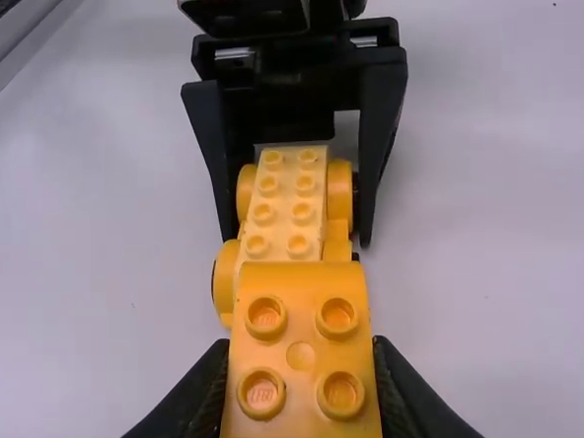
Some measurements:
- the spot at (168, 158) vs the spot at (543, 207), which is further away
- the spot at (168, 158)
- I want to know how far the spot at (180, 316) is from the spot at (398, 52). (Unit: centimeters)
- 15.5 cm
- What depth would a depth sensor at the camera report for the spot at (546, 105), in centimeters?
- 24.1 cm
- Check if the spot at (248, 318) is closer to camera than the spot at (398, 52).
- yep
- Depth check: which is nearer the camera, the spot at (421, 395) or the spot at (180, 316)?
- the spot at (421, 395)
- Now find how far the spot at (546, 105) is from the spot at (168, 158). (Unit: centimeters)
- 24.6 cm
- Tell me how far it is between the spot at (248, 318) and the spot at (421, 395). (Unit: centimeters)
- 3.9 cm
